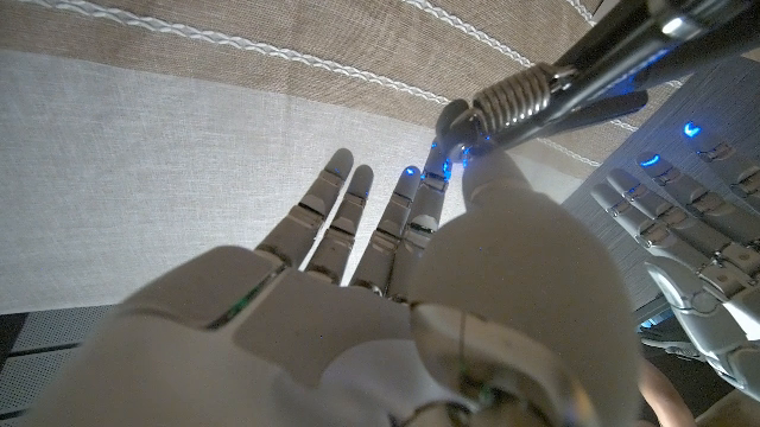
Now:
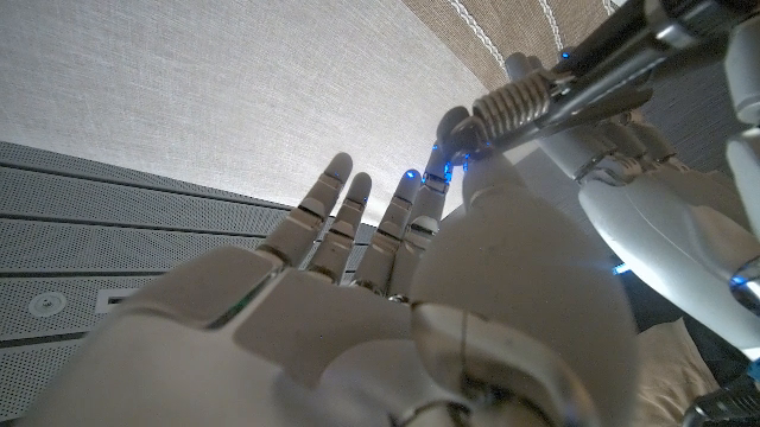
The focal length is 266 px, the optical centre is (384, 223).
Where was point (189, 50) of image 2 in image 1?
[277, 207]
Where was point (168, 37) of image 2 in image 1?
[264, 204]
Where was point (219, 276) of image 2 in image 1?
on the gripper
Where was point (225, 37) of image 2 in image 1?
[300, 192]
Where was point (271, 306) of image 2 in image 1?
on the gripper
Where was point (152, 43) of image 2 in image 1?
[254, 211]
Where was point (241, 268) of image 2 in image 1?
on the gripper
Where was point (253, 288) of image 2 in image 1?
on the gripper
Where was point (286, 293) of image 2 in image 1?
on the gripper
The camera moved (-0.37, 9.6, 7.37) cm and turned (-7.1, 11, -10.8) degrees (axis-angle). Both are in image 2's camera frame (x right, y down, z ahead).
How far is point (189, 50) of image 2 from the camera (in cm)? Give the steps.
In image 1: (277, 207)
Lens distortion: small, but non-square pixels can throw off triangulation
Depth by eye ≈ 38.3 cm
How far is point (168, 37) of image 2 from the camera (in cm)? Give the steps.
In image 1: (264, 204)
Lens distortion: small, but non-square pixels can throw off triangulation
Depth by eye ≈ 36.6 cm
